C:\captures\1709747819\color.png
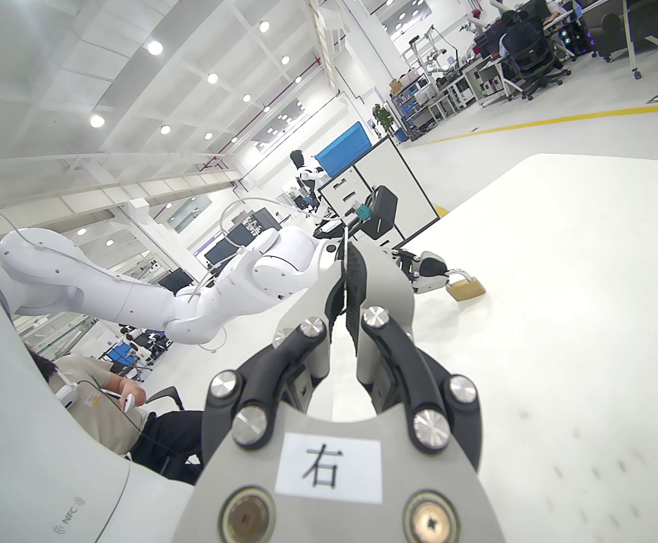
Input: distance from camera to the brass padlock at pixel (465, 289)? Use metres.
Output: 0.35
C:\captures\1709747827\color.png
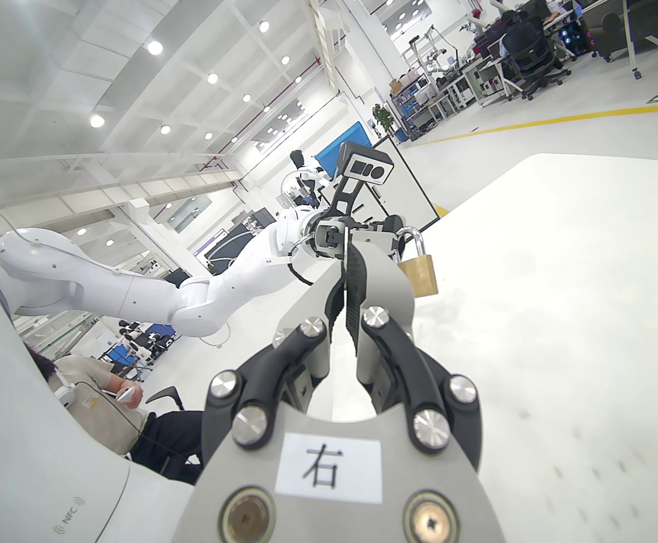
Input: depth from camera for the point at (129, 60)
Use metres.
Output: 2.80
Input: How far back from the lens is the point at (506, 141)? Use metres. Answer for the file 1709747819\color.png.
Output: 2.49
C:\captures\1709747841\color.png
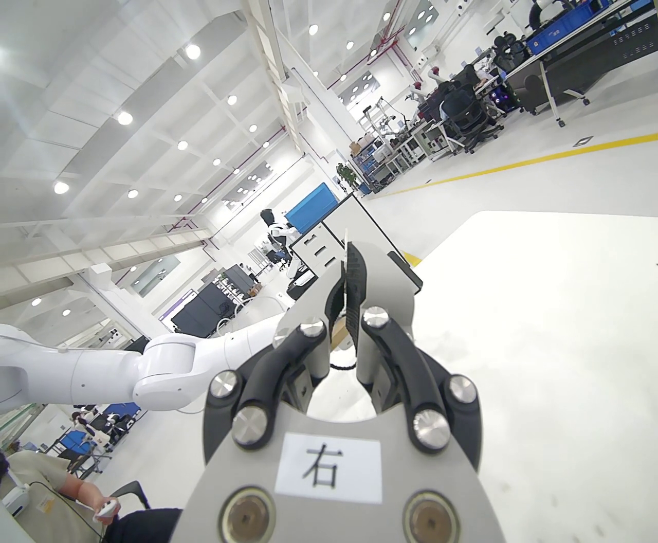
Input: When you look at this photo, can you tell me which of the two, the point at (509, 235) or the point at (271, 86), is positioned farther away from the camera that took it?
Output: point at (271, 86)
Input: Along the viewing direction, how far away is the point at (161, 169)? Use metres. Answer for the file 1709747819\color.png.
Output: 5.14
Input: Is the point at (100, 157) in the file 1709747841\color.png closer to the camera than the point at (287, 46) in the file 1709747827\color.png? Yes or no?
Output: Yes
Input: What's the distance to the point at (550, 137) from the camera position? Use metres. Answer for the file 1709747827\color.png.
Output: 1.90
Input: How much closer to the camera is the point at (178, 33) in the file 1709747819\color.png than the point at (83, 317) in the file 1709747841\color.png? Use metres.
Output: 1.87
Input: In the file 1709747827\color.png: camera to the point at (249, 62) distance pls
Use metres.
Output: 4.39
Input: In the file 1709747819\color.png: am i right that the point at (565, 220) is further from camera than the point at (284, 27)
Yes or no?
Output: No
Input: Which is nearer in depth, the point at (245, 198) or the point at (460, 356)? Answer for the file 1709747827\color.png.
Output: point at (460, 356)
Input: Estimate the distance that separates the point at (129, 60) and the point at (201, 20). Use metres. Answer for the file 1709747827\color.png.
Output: 1.05
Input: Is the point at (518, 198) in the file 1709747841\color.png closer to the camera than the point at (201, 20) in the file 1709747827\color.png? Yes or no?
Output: Yes
